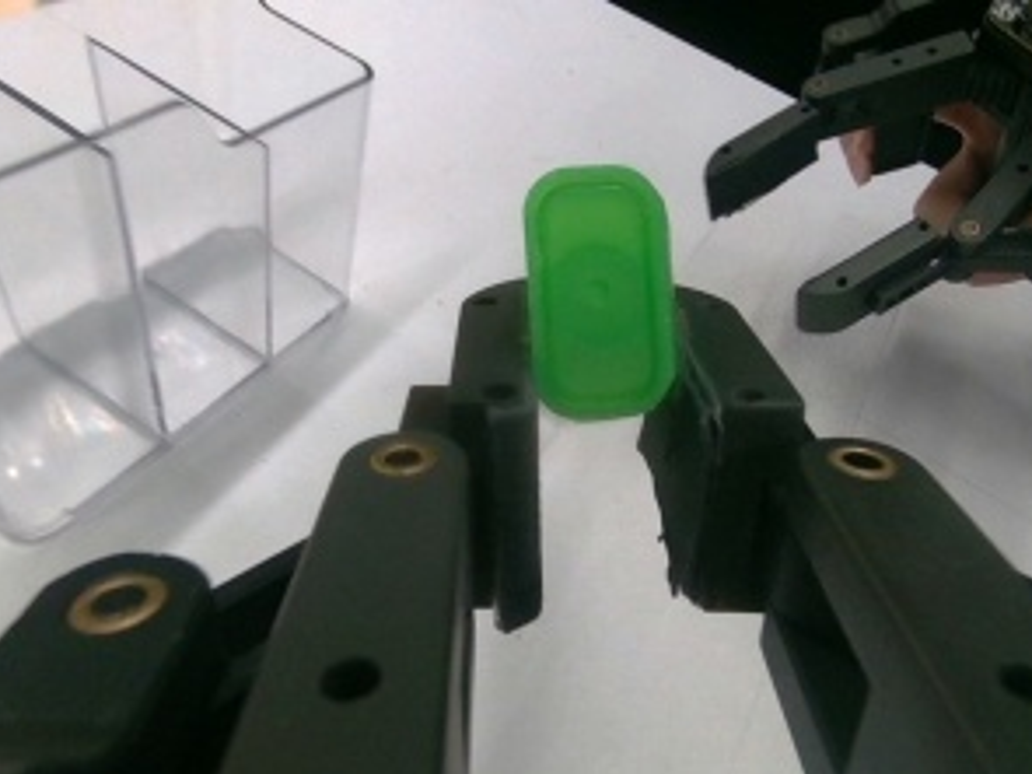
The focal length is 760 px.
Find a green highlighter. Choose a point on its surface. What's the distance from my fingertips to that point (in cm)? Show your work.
Where the fingertips would meet: at (572, 387), depth ≈ 10.8 cm
Green highlighter: at (603, 316), depth ≈ 9.3 cm
Forward = object depth − fingertip depth = 9.3 − 10.8 = -1.5 cm
Right of the fingertips ≈ 0.3 cm
Down from the fingertips ≈ -0.8 cm
Straight-line distance = √(forward² + right² + down²) = √((-1.5)² + 0.3² + (-0.8)²) = 1.7 cm
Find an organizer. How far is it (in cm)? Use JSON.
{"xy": [78, 162], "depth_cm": 13.6}
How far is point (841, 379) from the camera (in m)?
0.32
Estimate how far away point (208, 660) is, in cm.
6.4
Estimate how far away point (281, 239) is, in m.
0.21
